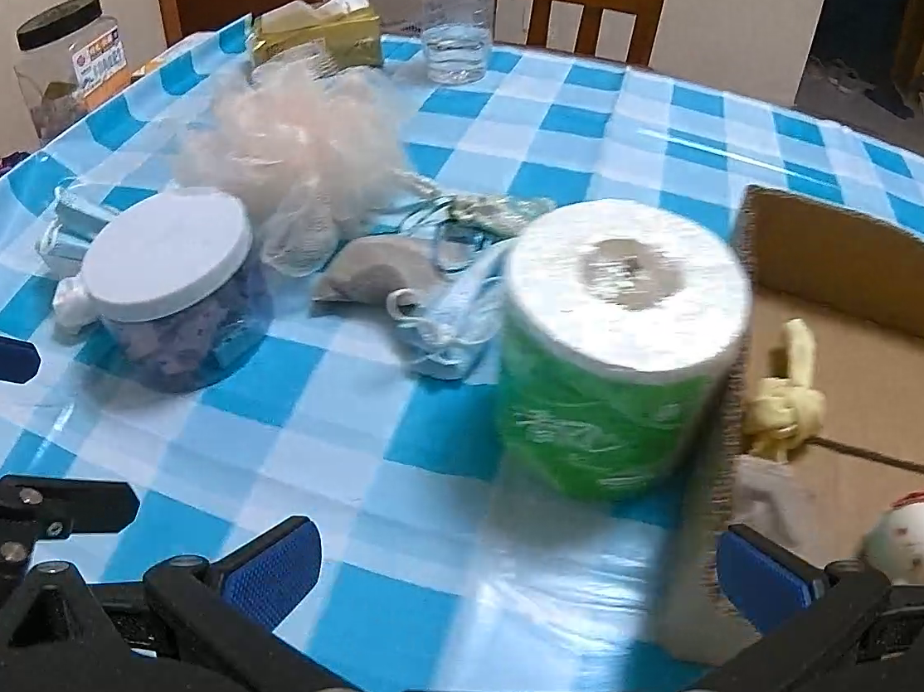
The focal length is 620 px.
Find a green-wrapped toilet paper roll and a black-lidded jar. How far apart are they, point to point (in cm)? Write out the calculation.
Green-wrapped toilet paper roll: pixel (618, 355), depth ≈ 21.4 cm
Black-lidded jar: pixel (66, 65), depth ≈ 40.2 cm
Gap across the image ≈ 54.2 cm
Depth gap = 40.2 - 21.4 = 18.8 cm
Total distance = √(gap across the image² + depth gap²) = √(54.2² + 18.8²) = 57.4 cm
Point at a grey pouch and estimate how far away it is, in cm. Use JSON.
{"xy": [369, 280], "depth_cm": 33.7}
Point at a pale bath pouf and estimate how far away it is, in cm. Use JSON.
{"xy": [294, 147], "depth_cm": 30.9}
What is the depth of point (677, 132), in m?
0.526
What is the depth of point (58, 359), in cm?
31.4
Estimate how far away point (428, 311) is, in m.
0.322
